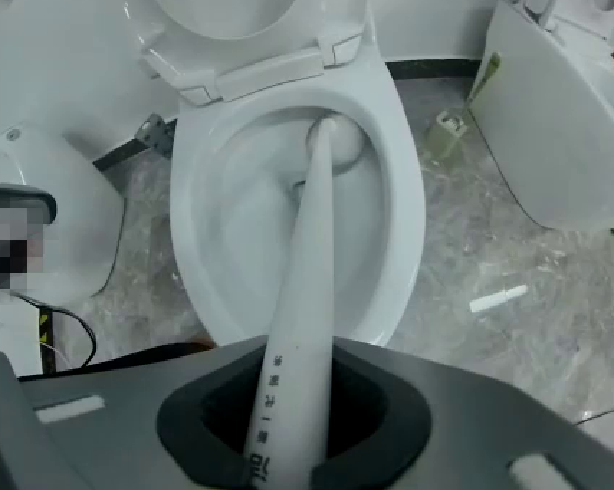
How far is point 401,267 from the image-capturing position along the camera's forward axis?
0.738 ft

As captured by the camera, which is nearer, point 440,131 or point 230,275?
point 230,275

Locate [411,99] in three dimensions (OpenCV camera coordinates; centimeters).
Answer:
(41.6, -55.6, 69.9)

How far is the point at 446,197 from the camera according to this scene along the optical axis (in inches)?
24.16

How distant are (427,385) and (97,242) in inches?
42.90

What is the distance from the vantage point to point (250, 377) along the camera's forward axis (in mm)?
72

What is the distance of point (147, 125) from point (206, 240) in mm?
340

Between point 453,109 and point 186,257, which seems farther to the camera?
point 453,109

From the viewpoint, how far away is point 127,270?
0.772 metres

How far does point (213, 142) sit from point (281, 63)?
0.169 metres

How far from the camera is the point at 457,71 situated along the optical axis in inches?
26.03

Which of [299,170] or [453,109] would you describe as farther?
[453,109]

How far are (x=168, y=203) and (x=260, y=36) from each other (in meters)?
0.778

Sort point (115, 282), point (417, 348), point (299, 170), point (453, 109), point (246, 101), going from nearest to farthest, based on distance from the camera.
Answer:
1. point (246, 101)
2. point (299, 170)
3. point (417, 348)
4. point (453, 109)
5. point (115, 282)

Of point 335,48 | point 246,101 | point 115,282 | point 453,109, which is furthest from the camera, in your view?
point 115,282

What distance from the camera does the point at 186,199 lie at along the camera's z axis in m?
0.291

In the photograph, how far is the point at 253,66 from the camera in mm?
275

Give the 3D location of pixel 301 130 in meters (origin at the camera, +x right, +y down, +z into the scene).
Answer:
(-0.011, -0.236, 0.412)

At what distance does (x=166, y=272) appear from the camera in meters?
0.736

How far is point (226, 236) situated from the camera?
361 millimetres

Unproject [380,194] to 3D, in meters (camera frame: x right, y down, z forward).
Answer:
(0.118, -0.079, 0.335)

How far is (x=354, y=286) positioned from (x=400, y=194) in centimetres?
15.2

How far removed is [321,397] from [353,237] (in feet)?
1.104
